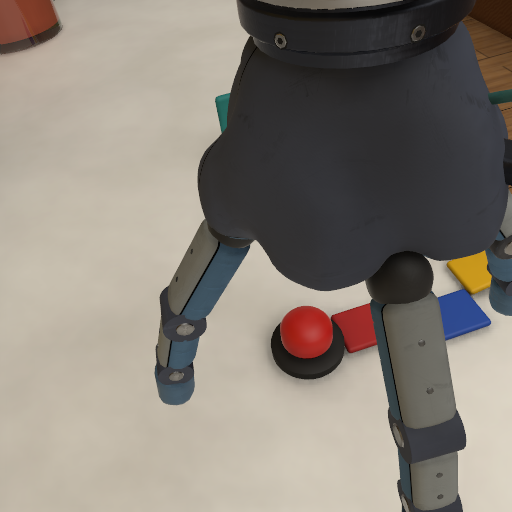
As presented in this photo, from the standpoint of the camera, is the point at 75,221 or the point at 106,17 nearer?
the point at 75,221

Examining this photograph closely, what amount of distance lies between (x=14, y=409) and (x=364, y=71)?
1.674ft

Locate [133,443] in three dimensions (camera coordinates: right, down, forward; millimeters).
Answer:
(-116, 177, 449)

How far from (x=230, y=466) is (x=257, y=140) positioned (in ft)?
1.220

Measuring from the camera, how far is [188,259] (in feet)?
0.572

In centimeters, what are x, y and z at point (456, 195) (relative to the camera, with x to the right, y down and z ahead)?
(5.1, -1.5, 12.1)

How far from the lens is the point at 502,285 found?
0.223 m

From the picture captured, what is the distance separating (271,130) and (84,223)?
2.043 feet

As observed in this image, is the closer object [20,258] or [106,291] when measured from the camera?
[106,291]

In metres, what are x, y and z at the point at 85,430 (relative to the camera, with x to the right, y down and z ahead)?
(-0.167, 0.170, 0.464)

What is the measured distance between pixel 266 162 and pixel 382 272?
4.5 centimetres

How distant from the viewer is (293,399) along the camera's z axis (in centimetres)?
45.9

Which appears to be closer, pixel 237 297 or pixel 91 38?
pixel 237 297

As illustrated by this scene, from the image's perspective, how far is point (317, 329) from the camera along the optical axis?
45.7cm

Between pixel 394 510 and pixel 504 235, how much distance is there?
11.30 inches

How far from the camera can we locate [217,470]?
422 mm

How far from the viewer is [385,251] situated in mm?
128

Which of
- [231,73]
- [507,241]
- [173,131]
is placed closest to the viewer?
[507,241]

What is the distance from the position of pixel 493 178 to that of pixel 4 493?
0.485 meters

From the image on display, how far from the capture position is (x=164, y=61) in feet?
3.440

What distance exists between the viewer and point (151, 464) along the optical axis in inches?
17.04

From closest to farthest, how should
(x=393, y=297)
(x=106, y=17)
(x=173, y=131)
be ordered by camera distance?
(x=393, y=297)
(x=173, y=131)
(x=106, y=17)

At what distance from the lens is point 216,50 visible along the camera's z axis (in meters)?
1.054
